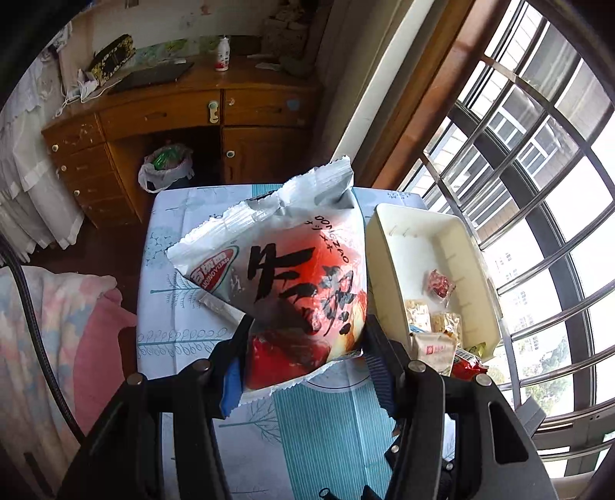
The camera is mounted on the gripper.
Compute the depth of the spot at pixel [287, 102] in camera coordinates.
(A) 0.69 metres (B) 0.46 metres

(A) 0.69 metres

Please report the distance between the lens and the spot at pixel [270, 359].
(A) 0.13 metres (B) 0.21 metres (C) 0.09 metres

(C) 0.09 metres

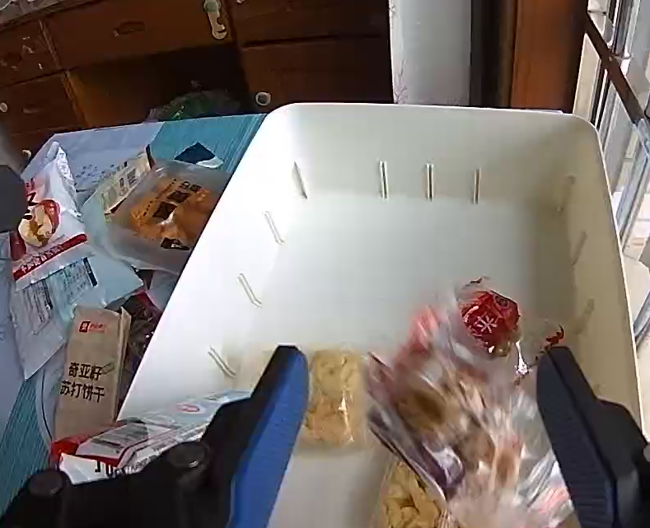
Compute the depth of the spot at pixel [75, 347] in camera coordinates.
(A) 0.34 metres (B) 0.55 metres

(A) 0.34 metres

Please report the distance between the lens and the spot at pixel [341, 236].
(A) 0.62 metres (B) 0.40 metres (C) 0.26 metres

(B) 0.40 metres

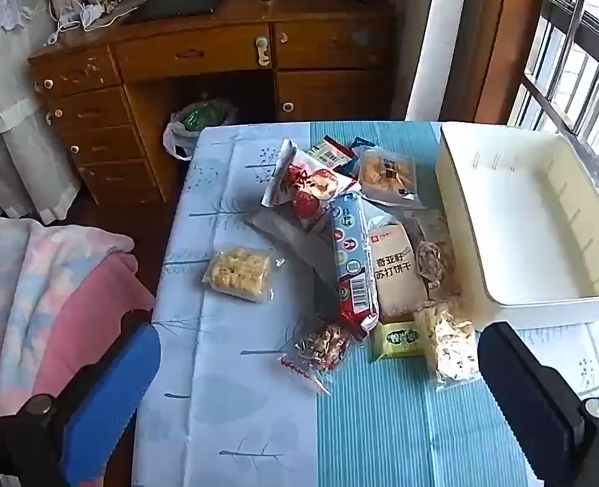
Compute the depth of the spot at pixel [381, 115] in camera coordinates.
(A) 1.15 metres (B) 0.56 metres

(A) 1.15 metres

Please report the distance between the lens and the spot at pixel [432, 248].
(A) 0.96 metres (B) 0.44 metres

(B) 0.44 metres

